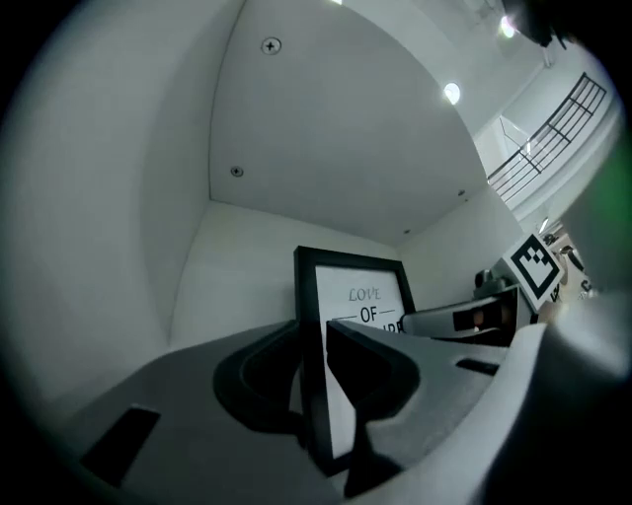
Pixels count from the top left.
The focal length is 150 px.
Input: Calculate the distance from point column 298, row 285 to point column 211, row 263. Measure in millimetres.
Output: around 95 mm
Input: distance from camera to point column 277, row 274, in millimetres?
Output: around 162 mm
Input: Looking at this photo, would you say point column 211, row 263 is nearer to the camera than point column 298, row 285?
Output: no
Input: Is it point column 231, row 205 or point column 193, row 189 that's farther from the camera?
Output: point column 231, row 205
